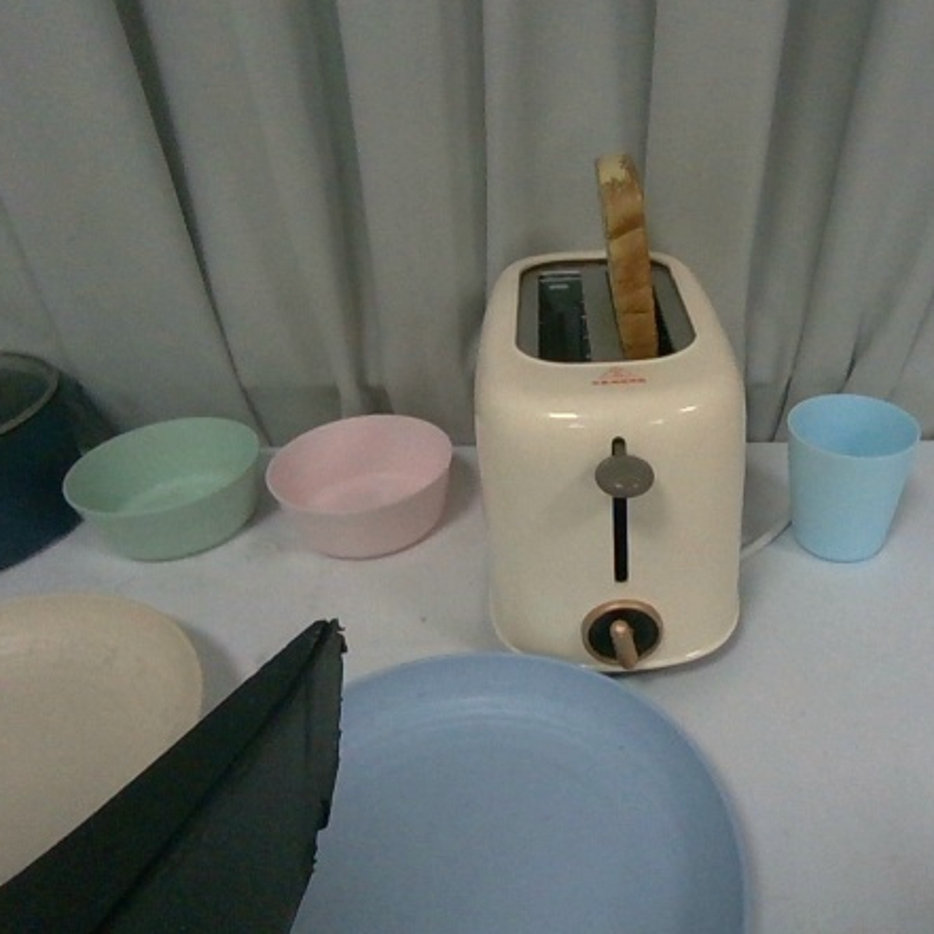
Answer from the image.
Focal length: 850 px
Along the approach direction, how far must the gripper still advance to reach the cream toaster @ column 617, row 488? Use m. Digits only.
0.212
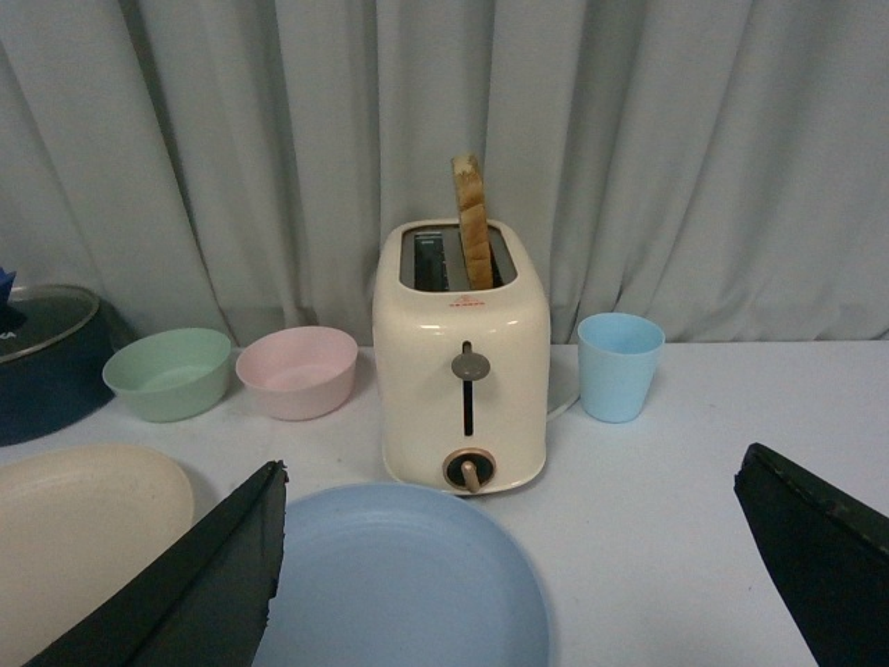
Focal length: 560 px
Along the approach direction, how far must the gripper still advance to reach the cream plate @ column 77, row 535? Use m. Digits only.
0.203
